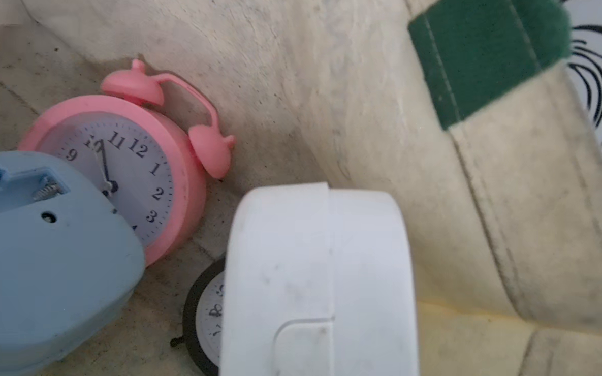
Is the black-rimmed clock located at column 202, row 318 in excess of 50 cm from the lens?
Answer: No
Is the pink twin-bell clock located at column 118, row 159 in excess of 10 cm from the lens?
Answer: Yes
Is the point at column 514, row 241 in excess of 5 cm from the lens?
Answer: Yes
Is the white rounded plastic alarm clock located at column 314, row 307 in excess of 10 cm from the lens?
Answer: No
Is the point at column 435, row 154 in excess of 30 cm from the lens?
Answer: No
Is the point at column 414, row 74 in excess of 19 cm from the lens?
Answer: No
